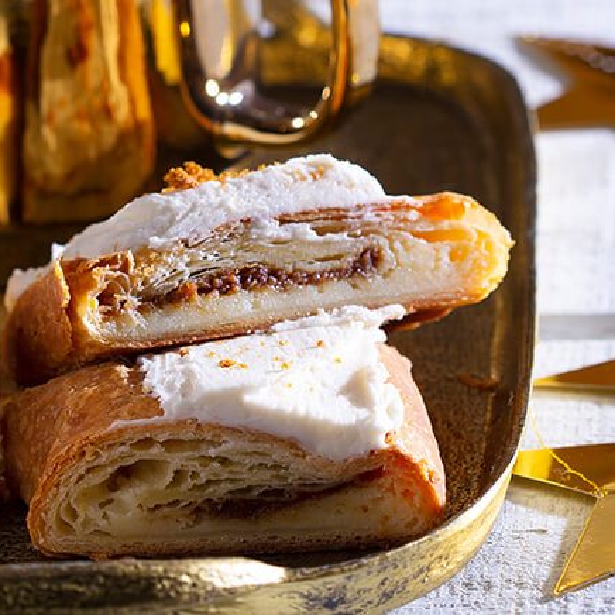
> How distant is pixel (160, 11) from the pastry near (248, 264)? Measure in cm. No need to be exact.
8 cm
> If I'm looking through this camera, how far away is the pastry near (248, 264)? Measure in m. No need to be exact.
0.43 m
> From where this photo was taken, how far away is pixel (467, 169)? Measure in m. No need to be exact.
0.55 m
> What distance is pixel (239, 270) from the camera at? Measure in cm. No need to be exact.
43 cm
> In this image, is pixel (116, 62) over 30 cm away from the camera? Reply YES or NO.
YES
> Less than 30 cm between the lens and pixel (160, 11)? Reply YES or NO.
NO
